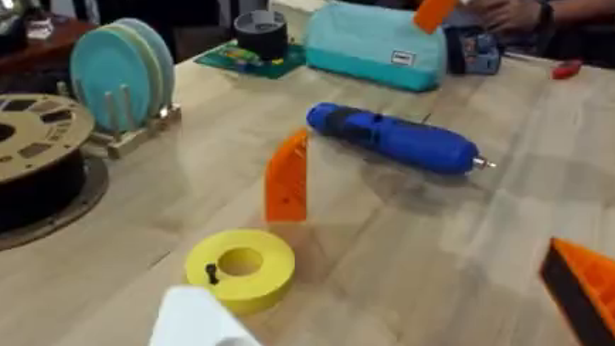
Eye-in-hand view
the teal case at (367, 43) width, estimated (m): 0.101
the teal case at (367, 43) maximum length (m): 0.222
